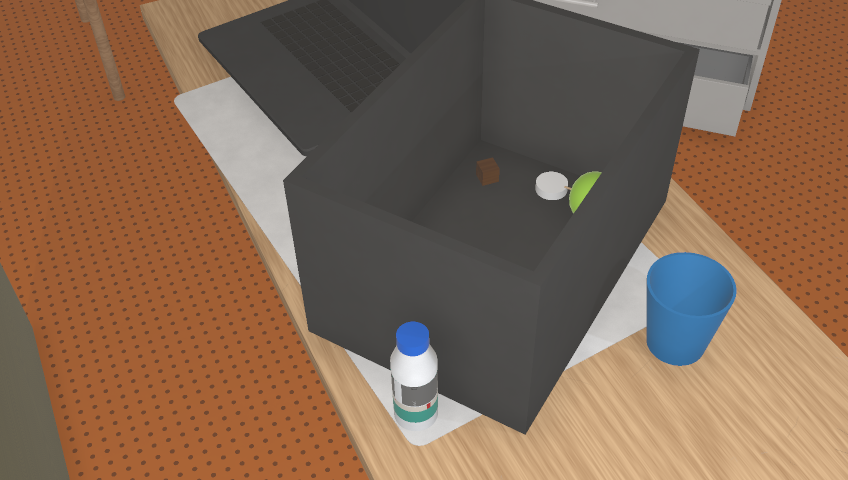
- What's the depth to the cap located at column 551, row 185?
- 1166 mm
- How long would a straight line from the point at column 690, row 121 to the cube located at column 487, row 171 be?
- 1152 mm
- Is the bottle located at column 414, row 378 more in the foreground than the laptop located at column 320, row 56?
- yep
- Give the depth of the point at column 690, row 121 relative to the camera.
- 2179 mm
- I want to know how far the cube located at column 487, row 171 is from the camera.
- 1171 mm
- Is the point at column 406, row 216 nearer to the camera than the point at column 32, row 59, or the other way round?
- the point at column 406, row 216
- Range to the point at column 586, row 316?
- 993 mm
- So how far away from us is the point at column 541, row 38 in this picture?
- 1090 mm
